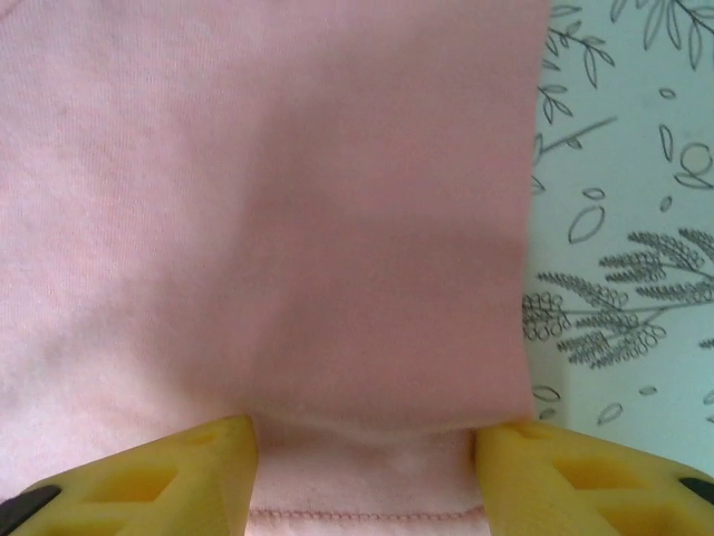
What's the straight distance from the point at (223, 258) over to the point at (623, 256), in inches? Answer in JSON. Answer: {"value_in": 3.3}
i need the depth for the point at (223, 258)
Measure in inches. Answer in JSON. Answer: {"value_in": 3.7}
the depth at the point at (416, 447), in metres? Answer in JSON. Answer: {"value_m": 0.095}
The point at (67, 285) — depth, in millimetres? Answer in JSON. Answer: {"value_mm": 98}
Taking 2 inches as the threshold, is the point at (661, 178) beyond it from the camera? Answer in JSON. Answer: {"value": true}
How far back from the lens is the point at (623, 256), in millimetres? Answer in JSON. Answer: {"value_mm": 87}
